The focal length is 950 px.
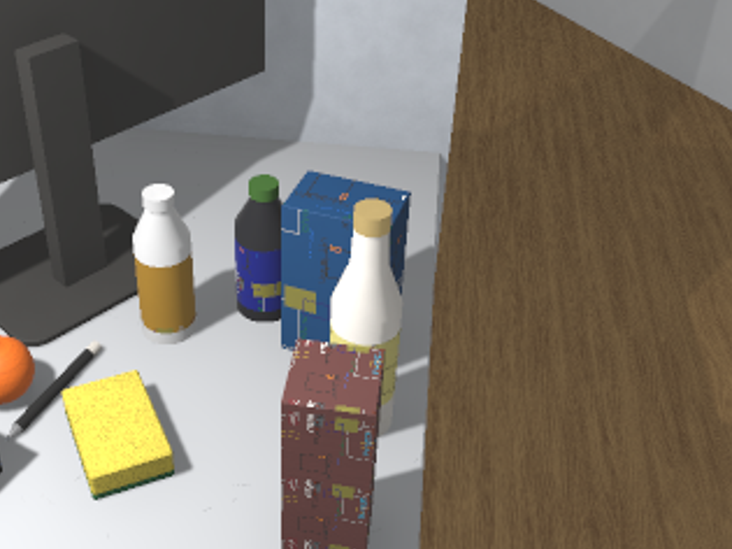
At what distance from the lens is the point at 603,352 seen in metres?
2.396

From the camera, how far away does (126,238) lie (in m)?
1.079

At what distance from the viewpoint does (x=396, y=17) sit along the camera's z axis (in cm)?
117.7

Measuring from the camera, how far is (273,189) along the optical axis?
2.998 ft

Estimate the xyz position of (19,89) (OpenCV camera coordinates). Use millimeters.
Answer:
(-331, -177, 875)

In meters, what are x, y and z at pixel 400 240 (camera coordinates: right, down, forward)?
(0.032, -0.032, 0.893)

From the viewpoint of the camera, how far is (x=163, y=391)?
0.903 meters

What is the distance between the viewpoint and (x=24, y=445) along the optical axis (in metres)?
0.838

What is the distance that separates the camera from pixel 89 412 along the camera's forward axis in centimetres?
83.4

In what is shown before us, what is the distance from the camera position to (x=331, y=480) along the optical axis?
69.2 centimetres

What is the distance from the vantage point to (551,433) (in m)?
2.171

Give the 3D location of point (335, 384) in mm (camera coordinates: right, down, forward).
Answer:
(-22, 76, 667)
